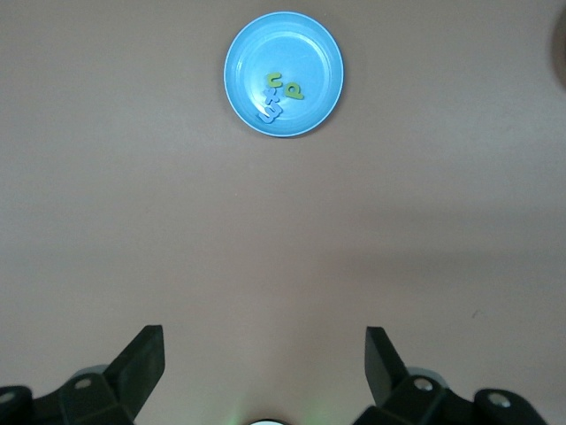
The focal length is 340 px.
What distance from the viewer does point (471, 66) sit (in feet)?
1.88

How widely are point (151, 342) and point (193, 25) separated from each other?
0.60 meters

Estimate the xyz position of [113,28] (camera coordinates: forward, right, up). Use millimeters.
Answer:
(592, -300, 327)

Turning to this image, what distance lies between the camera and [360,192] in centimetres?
61.4

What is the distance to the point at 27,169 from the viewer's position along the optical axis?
0.64 metres

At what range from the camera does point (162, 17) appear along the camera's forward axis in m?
0.58

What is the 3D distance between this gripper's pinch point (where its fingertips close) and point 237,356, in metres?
0.56

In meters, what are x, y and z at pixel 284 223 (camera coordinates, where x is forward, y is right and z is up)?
(0.630, -0.003, -0.013)

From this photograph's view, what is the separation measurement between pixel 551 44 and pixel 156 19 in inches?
26.16

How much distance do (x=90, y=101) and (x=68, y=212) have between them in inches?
8.36

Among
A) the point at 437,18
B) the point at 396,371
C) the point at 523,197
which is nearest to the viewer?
the point at 396,371

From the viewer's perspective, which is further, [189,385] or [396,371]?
[189,385]

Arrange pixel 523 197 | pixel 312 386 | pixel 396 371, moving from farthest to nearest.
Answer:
pixel 312 386, pixel 523 197, pixel 396 371

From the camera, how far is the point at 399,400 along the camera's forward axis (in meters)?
0.10

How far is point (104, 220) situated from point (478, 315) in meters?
0.73

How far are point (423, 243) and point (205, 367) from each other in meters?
0.49

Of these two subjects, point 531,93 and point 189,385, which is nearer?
point 531,93

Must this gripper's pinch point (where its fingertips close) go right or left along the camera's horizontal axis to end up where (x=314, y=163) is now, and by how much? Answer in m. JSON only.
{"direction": "right", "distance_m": 0.061}

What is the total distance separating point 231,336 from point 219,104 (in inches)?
17.12

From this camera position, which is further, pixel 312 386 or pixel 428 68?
pixel 312 386

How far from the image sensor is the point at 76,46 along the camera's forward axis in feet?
1.97

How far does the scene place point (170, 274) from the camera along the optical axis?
2.150 ft

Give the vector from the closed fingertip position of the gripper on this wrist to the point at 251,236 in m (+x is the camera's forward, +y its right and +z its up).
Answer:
(0.472, -0.053, 0.024)

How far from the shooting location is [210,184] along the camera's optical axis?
0.62 metres

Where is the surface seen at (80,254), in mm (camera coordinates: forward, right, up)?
(658, -396, -74)

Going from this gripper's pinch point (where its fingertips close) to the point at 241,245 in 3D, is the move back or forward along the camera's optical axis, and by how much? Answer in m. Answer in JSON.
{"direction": "forward", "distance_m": 0.475}

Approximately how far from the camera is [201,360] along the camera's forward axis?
68.0 centimetres
